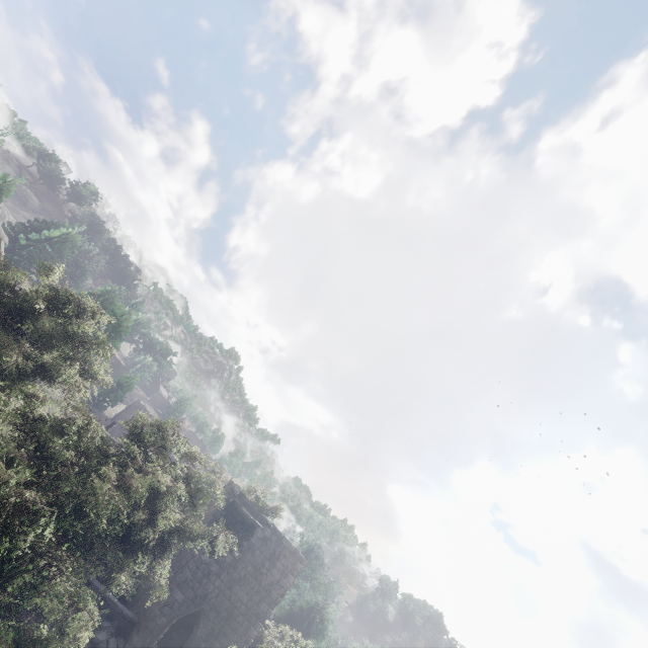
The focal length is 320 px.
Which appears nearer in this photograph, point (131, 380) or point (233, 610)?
point (233, 610)

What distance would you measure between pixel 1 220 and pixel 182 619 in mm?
72437

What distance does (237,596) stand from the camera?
65.4 ft

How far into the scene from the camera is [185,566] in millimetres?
19906

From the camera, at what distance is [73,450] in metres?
10.7

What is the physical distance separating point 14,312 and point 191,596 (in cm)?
1799

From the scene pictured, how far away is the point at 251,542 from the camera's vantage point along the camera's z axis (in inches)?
820

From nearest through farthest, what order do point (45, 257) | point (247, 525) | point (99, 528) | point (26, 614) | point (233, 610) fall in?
1. point (99, 528)
2. point (26, 614)
3. point (233, 610)
4. point (247, 525)
5. point (45, 257)

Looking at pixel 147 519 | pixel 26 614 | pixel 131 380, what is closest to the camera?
pixel 147 519

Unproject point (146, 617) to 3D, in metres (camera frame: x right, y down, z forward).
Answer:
(-9.91, 16.34, 18.06)

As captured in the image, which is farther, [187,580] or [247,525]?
[247,525]

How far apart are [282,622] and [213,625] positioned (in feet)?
49.3

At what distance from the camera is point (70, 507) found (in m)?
8.48

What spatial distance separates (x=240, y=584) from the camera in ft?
66.0

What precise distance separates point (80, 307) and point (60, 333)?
5.20 feet

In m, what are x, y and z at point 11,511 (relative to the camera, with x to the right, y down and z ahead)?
(-6.63, 3.99, 6.88)

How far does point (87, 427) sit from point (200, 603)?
15.4 metres

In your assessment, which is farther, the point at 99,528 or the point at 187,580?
the point at 187,580

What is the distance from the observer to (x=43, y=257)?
127 ft

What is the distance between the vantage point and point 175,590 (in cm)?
1839

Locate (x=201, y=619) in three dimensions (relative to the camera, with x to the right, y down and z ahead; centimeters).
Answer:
(-707, 1709, 1877)

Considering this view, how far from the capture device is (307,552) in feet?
142

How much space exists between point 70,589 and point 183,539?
527 centimetres
